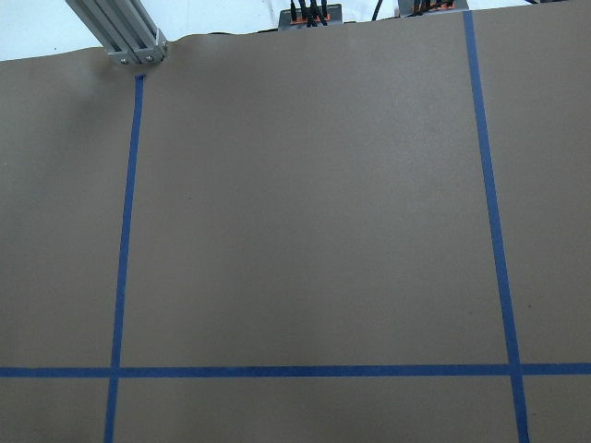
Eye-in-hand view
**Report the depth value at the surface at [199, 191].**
48.4 cm

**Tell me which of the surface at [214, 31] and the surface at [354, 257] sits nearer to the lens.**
the surface at [354, 257]

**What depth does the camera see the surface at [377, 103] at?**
48.3 cm

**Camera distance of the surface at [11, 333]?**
46.8 cm

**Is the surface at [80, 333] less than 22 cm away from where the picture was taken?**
no

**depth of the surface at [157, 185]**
49.3 cm

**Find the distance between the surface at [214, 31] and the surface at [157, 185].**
30.7 cm

